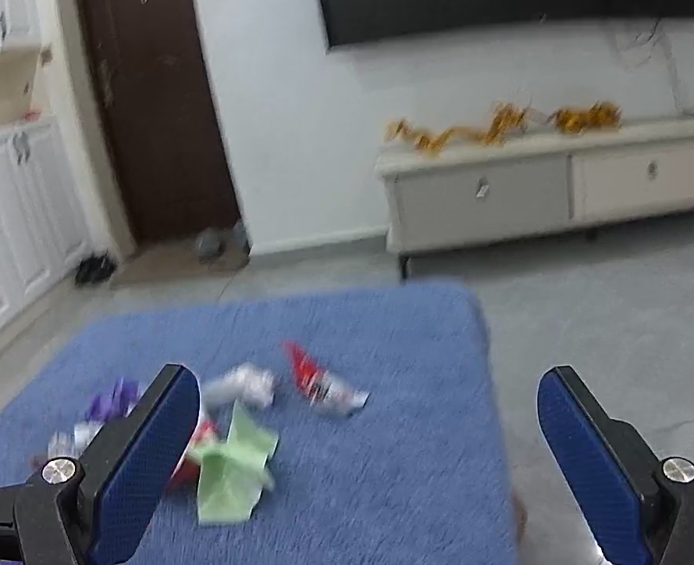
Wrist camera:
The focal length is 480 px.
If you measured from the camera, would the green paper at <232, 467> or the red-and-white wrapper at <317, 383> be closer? green paper
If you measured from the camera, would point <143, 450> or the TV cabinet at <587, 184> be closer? point <143, 450>
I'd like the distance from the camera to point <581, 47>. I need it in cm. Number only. 148.2
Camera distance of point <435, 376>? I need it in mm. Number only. 434
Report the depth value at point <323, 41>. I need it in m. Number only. 1.582
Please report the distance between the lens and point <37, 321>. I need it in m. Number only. 2.008
